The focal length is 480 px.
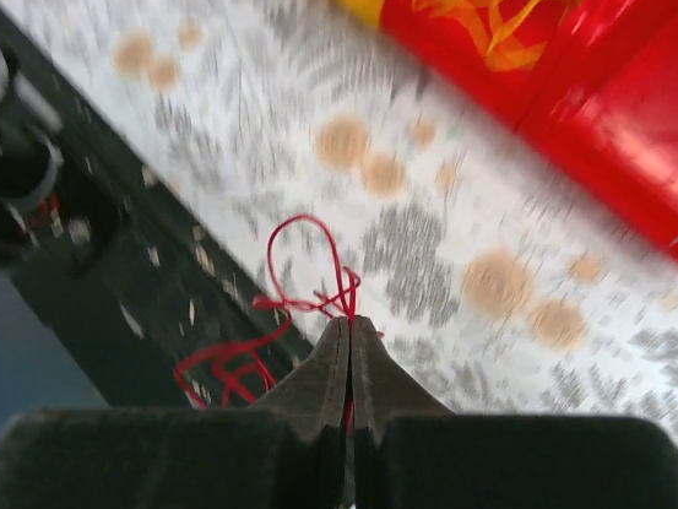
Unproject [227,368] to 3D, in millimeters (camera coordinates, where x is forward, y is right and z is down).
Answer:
(340, -79, 81)

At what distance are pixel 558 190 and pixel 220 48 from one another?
28.5 centimetres

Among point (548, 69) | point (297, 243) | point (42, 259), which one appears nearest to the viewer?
point (548, 69)

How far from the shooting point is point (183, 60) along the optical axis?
406 millimetres

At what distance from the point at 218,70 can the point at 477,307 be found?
0.901ft

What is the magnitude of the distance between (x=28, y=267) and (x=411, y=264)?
1.055 ft

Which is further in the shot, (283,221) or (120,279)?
(120,279)

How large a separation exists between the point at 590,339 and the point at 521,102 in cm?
14.3

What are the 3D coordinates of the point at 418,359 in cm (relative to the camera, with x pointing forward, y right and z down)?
(30.0, 5.0, 6.6)

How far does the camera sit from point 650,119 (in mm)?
288

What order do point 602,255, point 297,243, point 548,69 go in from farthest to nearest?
point 297,243
point 602,255
point 548,69

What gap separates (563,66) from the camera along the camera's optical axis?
0.247 metres

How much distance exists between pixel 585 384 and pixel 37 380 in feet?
1.304

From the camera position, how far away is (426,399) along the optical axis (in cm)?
8.2

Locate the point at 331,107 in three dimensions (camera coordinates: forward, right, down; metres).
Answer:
(0.356, -0.005, -0.108)

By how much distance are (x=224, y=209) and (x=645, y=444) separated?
0.352 m

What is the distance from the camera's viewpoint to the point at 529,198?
301 mm

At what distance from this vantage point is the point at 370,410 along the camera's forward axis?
0.076 meters

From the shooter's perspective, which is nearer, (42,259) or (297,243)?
(297,243)

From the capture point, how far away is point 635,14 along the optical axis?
0.243m

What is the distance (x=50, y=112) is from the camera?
0.444m

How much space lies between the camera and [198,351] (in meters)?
0.349

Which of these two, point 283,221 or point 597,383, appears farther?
point 283,221
